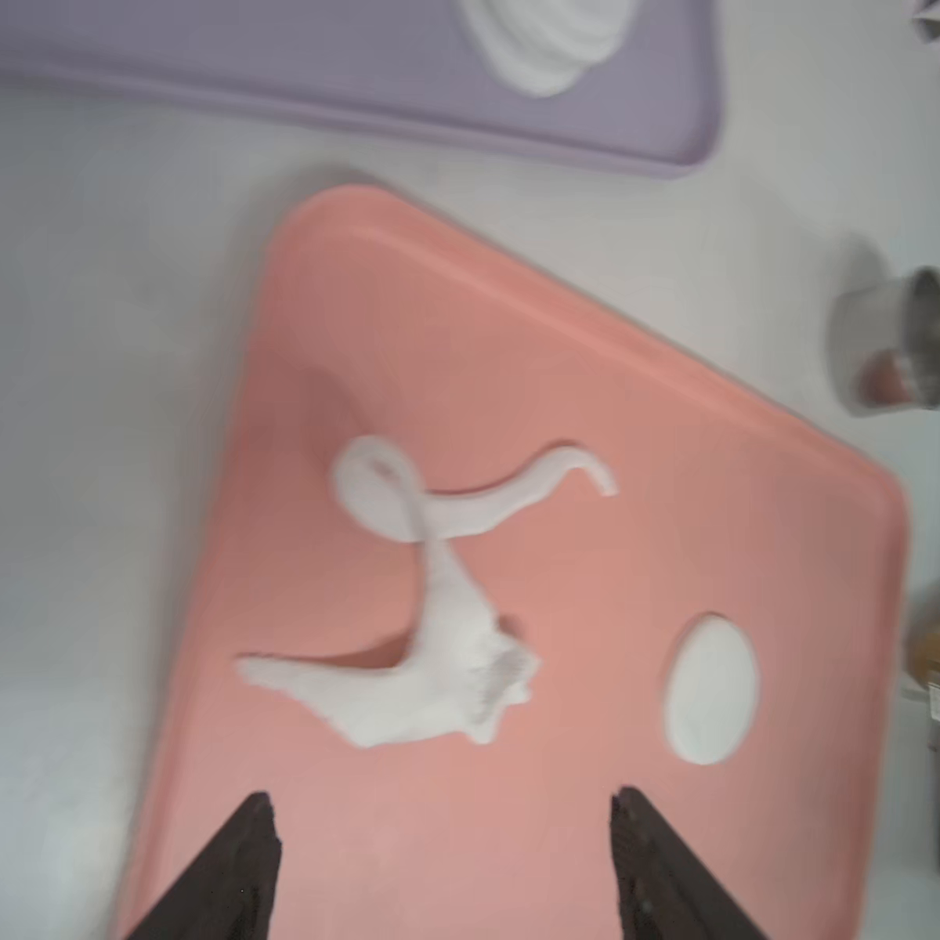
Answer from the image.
**how much left or right till im lined up with the pink tray near (418, 341)**
0.6 cm right, roughly.

**Along the gripper's axis, how far is the pink tray near (418, 341) ahead of the jaws?**
Around 13.4 cm forward.

